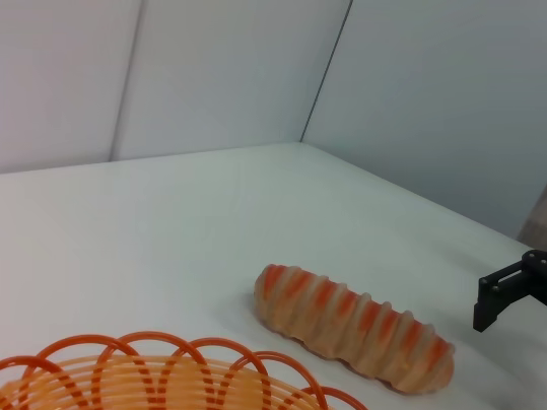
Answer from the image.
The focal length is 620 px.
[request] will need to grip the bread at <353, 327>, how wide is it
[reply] roughly 4.6 centimetres
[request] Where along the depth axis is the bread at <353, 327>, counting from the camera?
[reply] roughly 37.7 centimetres
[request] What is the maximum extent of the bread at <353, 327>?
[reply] roughly 13.5 centimetres
